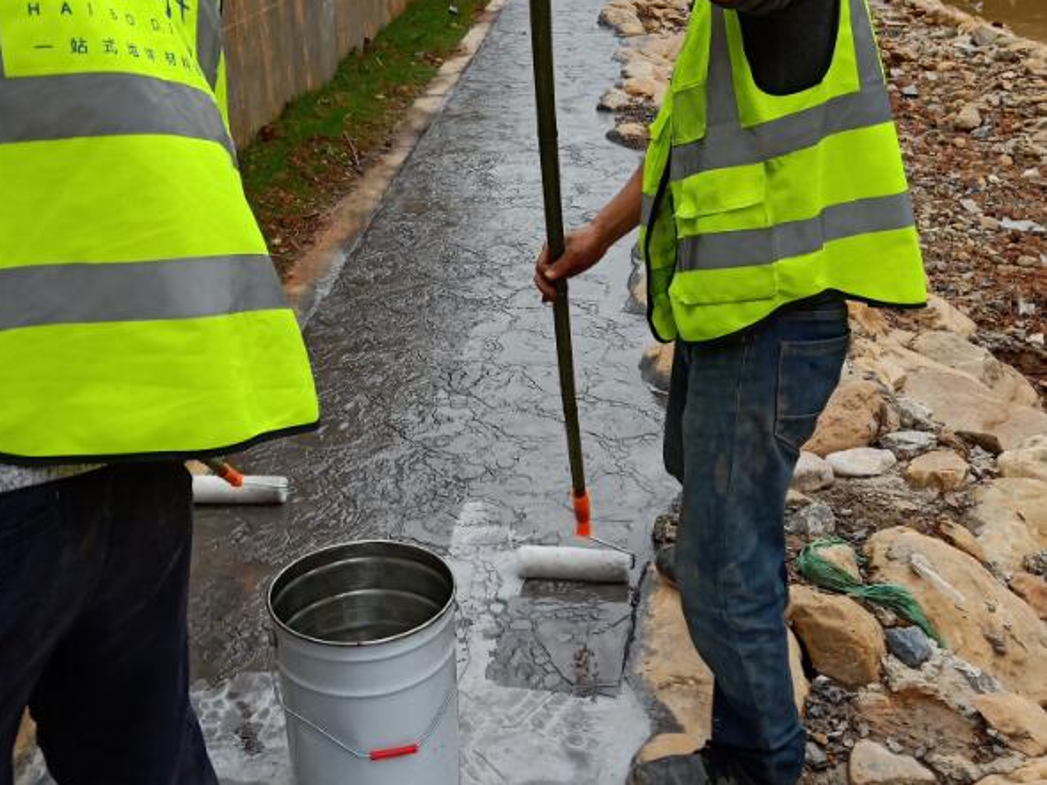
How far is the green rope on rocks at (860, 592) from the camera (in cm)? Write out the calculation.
Edge pixels: (797, 568), (936, 631)
Actual size ≈ 37.4 cm
Size in the image = √((936 - 797)² + (631 - 568)²) = 153 px
Focal length ≈ 1130 px
Depth = focal length × actual size / size in the image = 1130 × 37.4 / 153 = 276.2 cm
